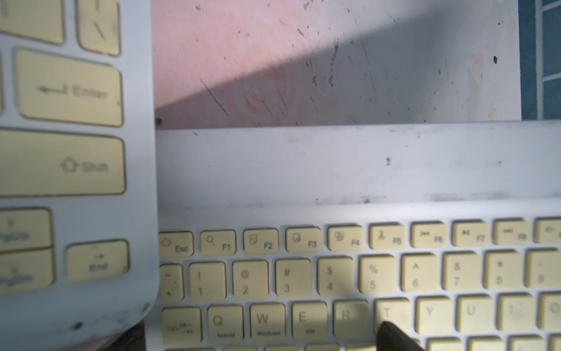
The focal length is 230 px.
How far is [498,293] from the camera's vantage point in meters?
0.09

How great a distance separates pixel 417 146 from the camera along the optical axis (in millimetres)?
89

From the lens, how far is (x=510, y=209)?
94 mm

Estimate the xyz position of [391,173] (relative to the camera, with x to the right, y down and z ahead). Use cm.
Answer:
(3.9, 0.0, 8.7)

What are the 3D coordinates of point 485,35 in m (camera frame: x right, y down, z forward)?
(0.215, -0.137, 0.276)

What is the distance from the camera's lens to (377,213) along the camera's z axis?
0.09 meters

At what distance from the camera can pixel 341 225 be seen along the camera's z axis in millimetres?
85

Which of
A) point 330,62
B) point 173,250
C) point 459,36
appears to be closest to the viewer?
point 173,250

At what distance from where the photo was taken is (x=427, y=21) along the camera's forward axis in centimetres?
20.4

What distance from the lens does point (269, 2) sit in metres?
0.12

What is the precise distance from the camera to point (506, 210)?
0.306 ft

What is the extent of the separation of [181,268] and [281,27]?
11.4 centimetres

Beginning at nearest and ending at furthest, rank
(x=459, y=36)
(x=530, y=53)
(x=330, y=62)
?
(x=330, y=62)
(x=459, y=36)
(x=530, y=53)

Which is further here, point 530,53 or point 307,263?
point 530,53

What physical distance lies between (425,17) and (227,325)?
9.65 inches

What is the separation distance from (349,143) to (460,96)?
0.753ft

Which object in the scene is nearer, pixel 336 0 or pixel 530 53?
pixel 336 0

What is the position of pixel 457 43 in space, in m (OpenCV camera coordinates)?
(0.161, -0.112, 0.237)

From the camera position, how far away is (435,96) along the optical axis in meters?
0.22

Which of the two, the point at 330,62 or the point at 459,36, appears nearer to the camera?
the point at 330,62

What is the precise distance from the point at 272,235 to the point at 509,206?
3.51 inches

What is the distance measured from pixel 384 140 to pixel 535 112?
49.2 cm

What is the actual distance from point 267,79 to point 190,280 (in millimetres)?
91
